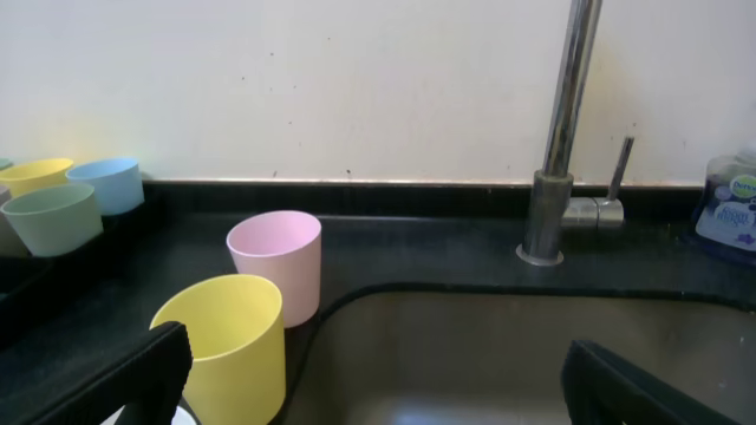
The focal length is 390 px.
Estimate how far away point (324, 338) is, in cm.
33.3
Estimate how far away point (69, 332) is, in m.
0.341
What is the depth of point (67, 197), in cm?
41.6
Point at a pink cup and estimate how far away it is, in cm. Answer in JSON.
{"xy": [274, 260], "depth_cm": 29.3}
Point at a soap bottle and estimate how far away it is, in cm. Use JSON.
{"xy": [727, 201], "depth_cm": 40.5}
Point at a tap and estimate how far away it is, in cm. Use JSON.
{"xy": [566, 131], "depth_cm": 35.0}
